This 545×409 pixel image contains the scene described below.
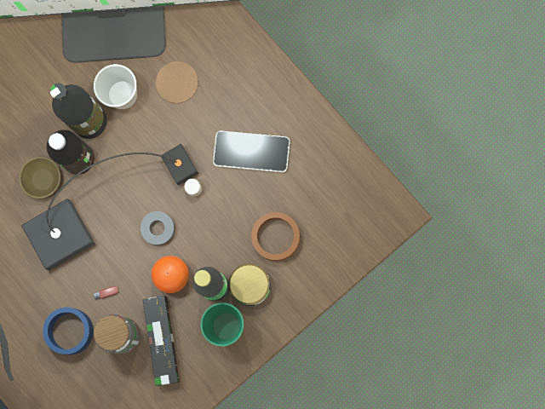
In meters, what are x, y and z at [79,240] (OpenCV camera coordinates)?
(-0.398, 0.075, 2.784)

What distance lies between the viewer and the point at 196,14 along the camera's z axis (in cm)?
287.8

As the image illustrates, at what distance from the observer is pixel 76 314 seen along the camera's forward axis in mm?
2761

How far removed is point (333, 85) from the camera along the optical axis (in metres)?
3.696

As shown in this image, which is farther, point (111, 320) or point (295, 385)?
point (295, 385)

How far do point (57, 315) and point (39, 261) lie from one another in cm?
13.0

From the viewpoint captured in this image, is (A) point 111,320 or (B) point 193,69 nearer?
(A) point 111,320

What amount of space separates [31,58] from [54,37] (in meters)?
0.067

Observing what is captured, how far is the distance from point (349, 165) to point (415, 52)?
96.9 centimetres

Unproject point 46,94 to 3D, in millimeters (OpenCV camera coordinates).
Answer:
(-481, -235, 2876)

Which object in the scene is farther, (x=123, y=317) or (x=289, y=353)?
(x=289, y=353)

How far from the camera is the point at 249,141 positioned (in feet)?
9.274

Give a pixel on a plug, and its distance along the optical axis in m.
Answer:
[106, 292], 2.803 m

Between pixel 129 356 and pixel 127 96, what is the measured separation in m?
0.547

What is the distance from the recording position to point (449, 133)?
3659mm

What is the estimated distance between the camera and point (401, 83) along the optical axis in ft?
12.091

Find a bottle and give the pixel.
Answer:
[78,110]

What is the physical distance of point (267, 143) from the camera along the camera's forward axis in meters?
2.824

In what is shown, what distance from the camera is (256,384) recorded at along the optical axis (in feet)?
11.819
